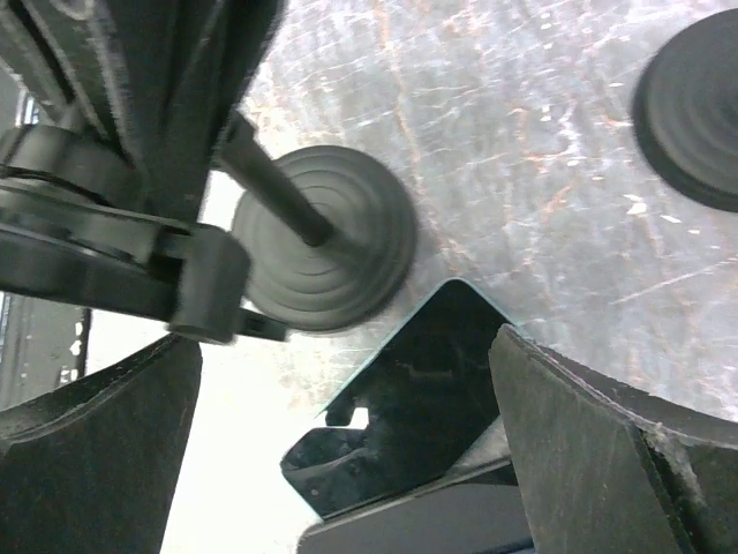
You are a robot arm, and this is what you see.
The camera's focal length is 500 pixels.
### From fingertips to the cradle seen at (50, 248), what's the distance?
~9.0 centimetres

